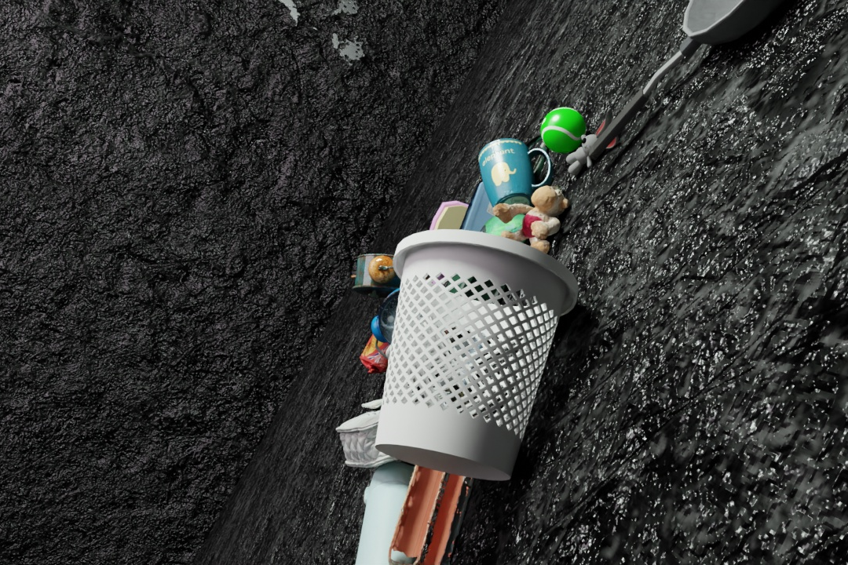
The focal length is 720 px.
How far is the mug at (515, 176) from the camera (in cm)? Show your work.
Opposite edges: (479, 172), (553, 172)
Real span: about 11.3 cm
Span in pixels = 553 - 479 = 74 px
Depth = focal length * real span / span in pixels = 720 * 11.3 / 74 = 109.9 cm
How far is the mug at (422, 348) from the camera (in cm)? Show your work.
Opposite edges: (419, 313), (419, 382)
Real span: about 10.5 cm
Span in pixels = 382 - 313 = 69 px
Depth = focal length * real span / span in pixels = 720 * 10.5 / 69 = 109.6 cm
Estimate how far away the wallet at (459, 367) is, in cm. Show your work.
Opposite edges: (462, 338), (462, 392)
Real span: about 7.3 cm
Span in pixels = 392 - 338 = 54 px
Depth = focal length * real span / span in pixels = 720 * 7.3 / 54 = 97.3 cm
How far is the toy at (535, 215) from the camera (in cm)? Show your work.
Opposite edges: (495, 205), (559, 230)
Real span: about 8.9 cm
Span in pixels = sqrt((559 - 495)^2 + (230 - 205)^2) = 69 px
Depth = focal length * real span / span in pixels = 720 * 8.9 / 69 = 92.9 cm
